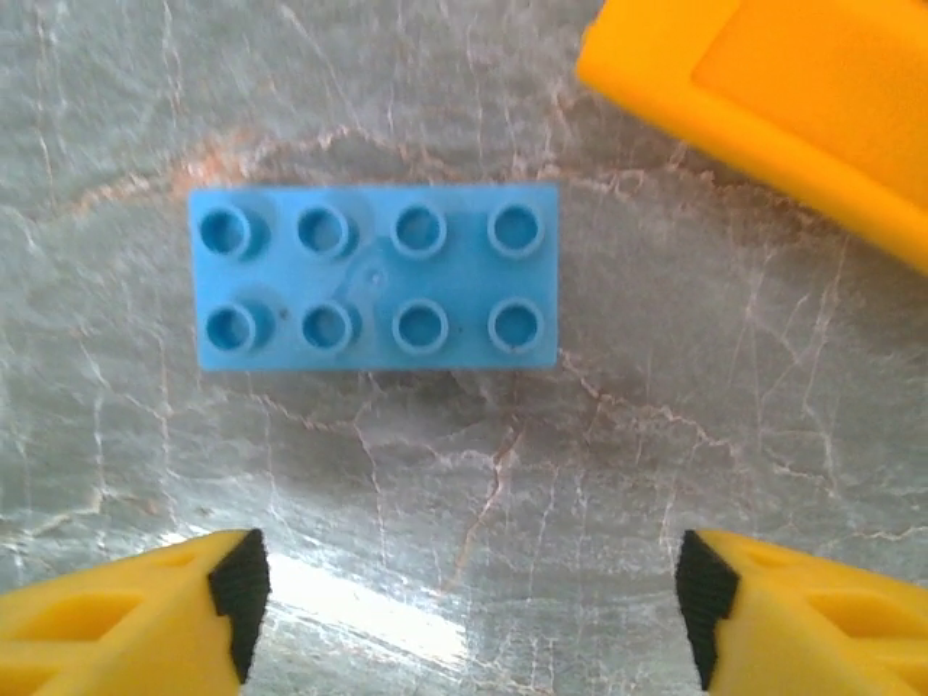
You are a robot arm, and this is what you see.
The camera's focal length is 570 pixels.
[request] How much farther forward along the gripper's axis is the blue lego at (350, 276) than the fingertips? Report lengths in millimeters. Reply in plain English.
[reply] To be level with the blue lego at (350, 276), the gripper must still advance 23 millimeters.
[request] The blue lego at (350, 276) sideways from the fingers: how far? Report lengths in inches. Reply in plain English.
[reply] In the left-right direction, the blue lego at (350, 276) is displaced from the claw by 0.8 inches left.
